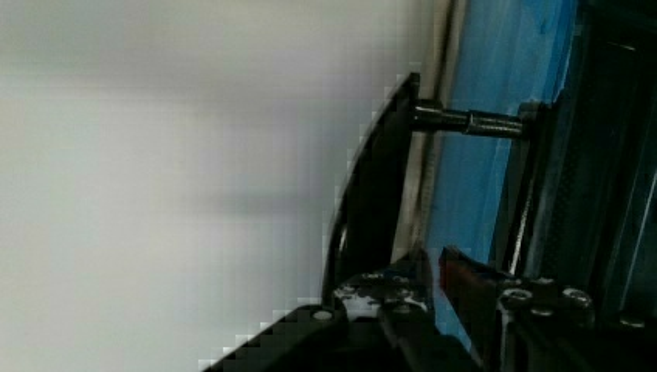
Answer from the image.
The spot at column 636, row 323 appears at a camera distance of 11 centimetres.
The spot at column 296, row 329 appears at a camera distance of 10 centimetres.
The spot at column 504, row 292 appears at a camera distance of 13 centimetres.
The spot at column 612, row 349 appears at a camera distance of 9 centimetres.
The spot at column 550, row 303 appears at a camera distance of 12 centimetres.
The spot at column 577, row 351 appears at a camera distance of 9 centimetres.
